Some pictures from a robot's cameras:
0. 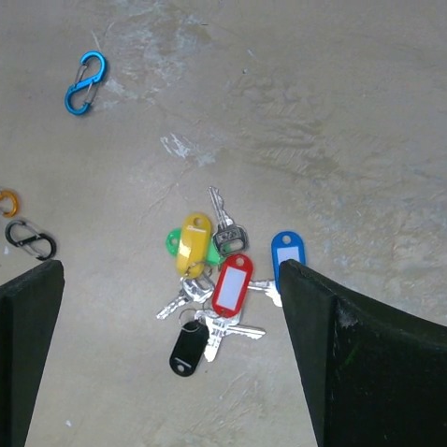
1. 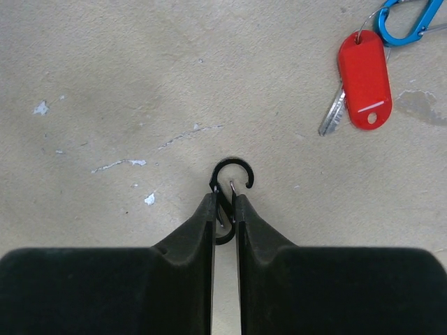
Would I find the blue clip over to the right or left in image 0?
left
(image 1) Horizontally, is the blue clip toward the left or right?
right
